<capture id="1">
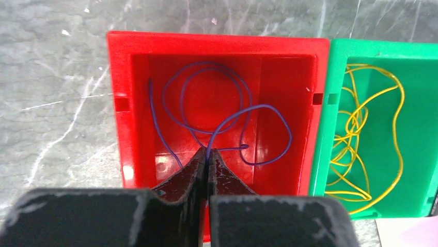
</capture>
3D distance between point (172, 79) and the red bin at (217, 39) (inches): 3.3
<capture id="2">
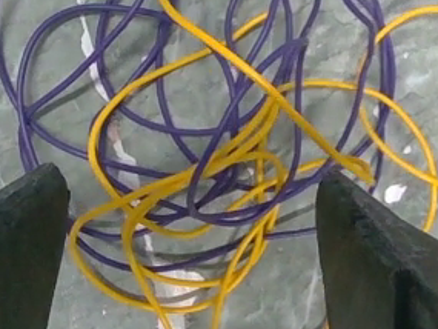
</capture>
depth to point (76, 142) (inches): 7.5
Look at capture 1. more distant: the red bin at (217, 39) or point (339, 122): point (339, 122)
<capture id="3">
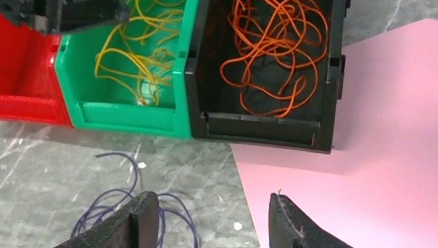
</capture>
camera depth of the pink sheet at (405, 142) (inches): 14.4
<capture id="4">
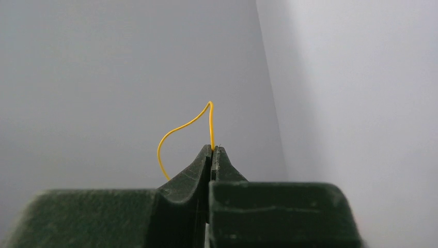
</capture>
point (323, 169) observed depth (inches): 21.9
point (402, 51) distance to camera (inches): 10.5
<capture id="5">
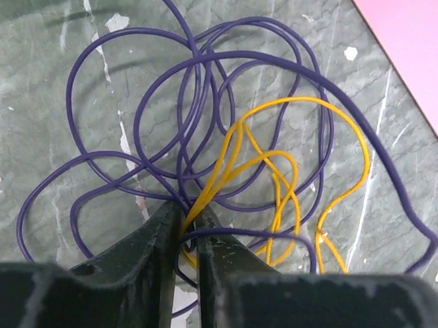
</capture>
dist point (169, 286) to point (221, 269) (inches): 1.9
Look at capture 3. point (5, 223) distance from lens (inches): 17.1
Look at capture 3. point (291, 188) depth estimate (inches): 14.8
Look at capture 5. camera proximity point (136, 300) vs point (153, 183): point (136, 300)
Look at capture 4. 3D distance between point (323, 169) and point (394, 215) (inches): 8.1
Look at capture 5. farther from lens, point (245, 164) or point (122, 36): point (245, 164)
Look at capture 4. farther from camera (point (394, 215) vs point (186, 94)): point (186, 94)
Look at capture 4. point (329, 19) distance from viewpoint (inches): 15.1
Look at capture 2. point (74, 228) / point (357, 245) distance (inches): 4.1
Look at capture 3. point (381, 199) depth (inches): 13.9
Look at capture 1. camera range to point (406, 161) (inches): 7.7
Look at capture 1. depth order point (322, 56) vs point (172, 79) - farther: point (172, 79)
